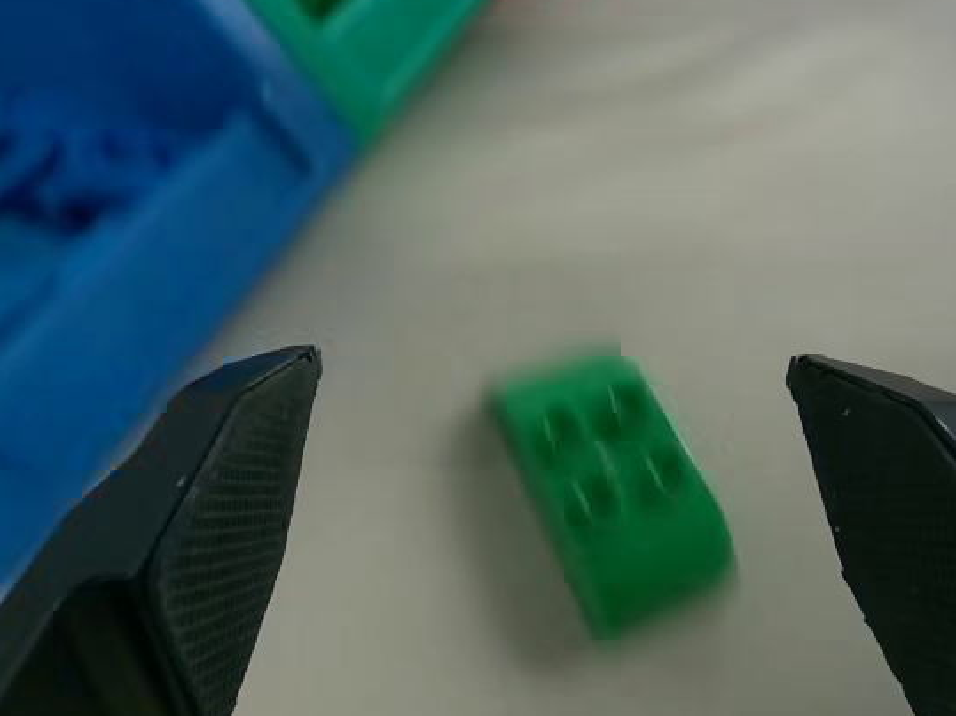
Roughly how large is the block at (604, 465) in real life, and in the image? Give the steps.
True size ≈ 5.7 cm
Endpoints: (556, 363), (671, 603)
Size in pixels = √((671 - 556)² + (603 - 363)²) = 266 px
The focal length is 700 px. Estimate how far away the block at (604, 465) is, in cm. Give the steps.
Distance = focal length · true size / size in pixels = 700 · 5.7 / 266 = 15.0 cm
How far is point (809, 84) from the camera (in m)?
0.24
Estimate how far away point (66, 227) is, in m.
0.18
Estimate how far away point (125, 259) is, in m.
0.14
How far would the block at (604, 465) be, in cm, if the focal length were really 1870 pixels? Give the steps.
Distance = focal length · true size / size in pixels = 1870 · 5.7 / 266 = 40.1 cm
